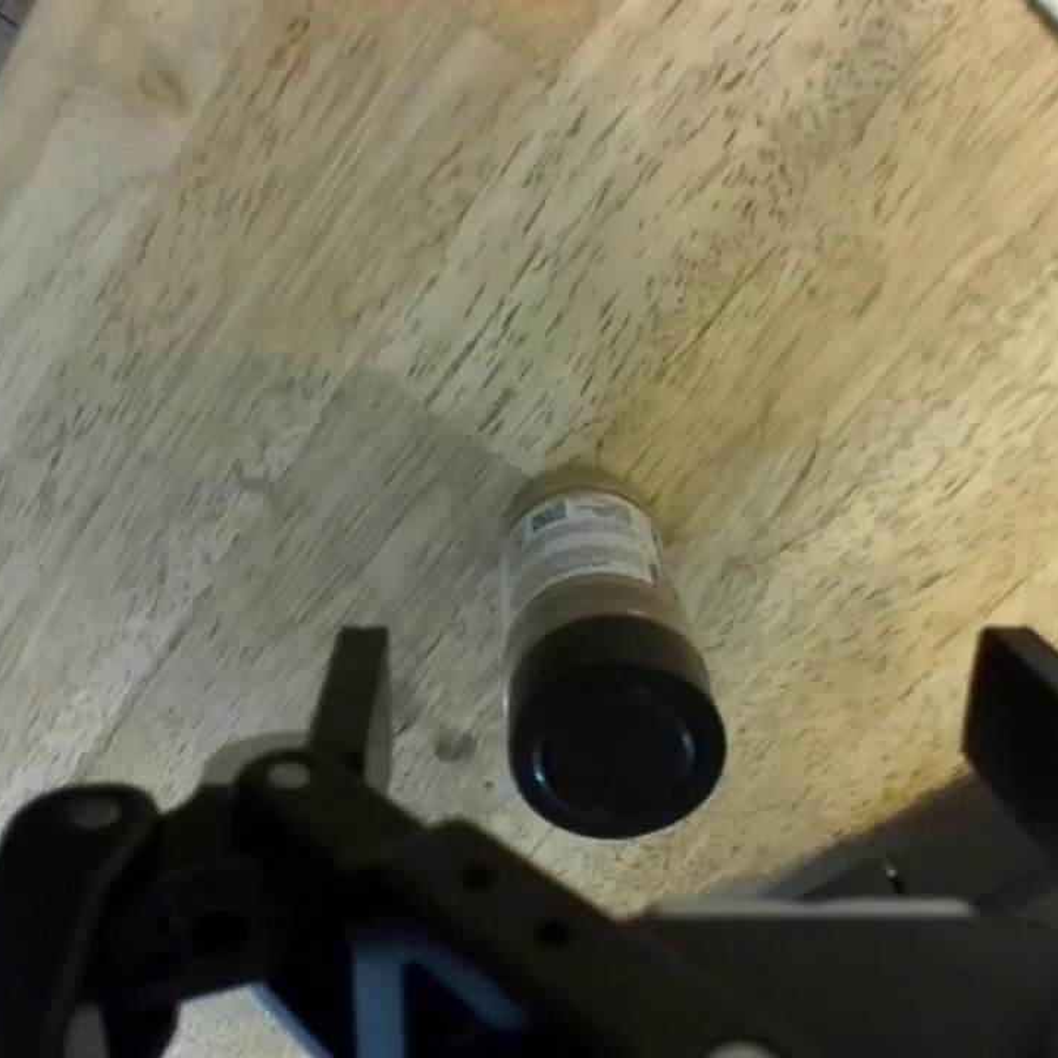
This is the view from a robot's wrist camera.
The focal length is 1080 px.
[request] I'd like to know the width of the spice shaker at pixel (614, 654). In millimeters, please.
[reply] 41mm
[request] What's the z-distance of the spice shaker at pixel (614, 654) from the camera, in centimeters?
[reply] 21cm
